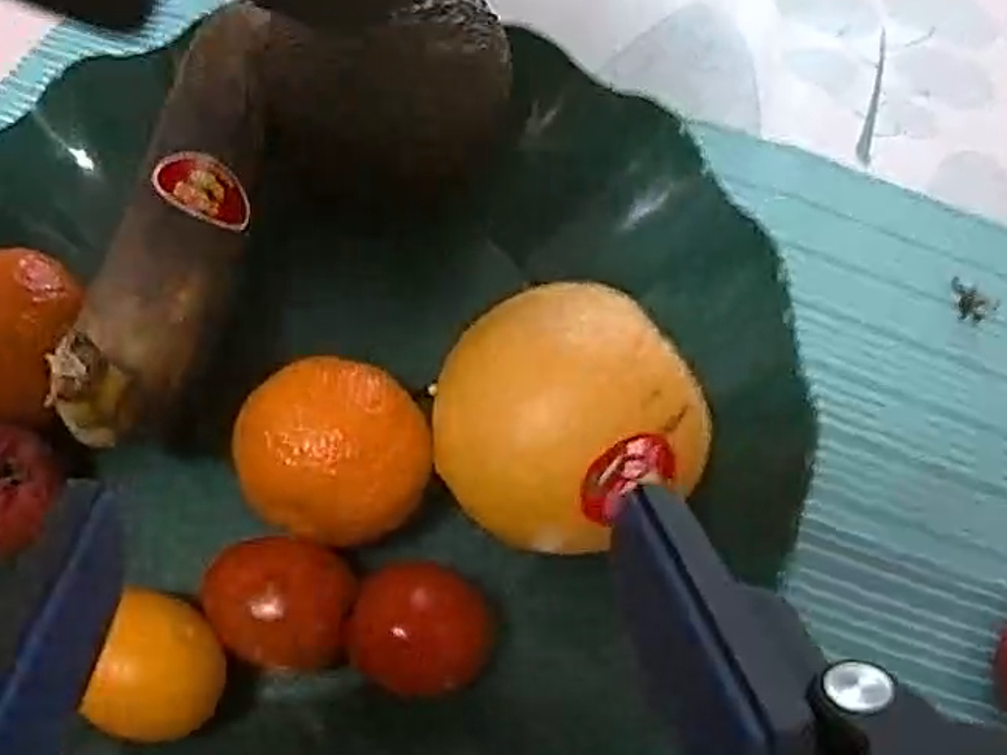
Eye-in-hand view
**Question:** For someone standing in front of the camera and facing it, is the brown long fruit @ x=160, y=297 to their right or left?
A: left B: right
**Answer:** B: right

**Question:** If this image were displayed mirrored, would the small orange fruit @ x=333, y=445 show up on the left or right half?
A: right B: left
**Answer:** A: right

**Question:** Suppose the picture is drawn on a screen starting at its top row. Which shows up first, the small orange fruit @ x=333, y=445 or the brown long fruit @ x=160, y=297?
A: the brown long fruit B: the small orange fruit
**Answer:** A: the brown long fruit

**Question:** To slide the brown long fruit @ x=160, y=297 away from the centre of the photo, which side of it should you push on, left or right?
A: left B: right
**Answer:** B: right

